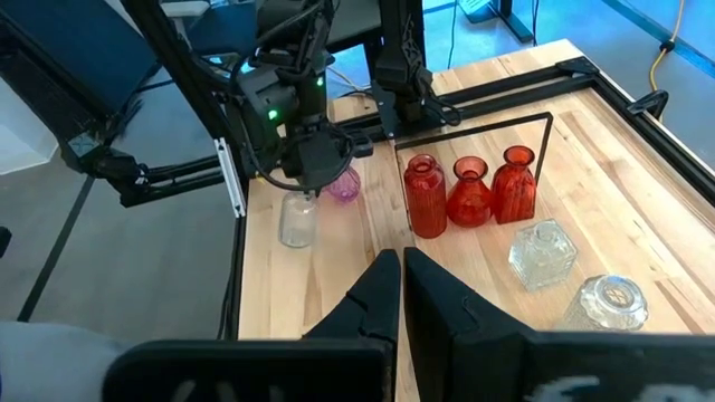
**Question:** Can the hand, opened 2.9 cm, get around the ribbed red vase located at column 426, row 190?
**Answer:** nope

**Question:** Give me the range from the camera to the ribbed red vase located at column 426, row 190. I need it in centimetres.
**Answer:** roughly 45.3 cm

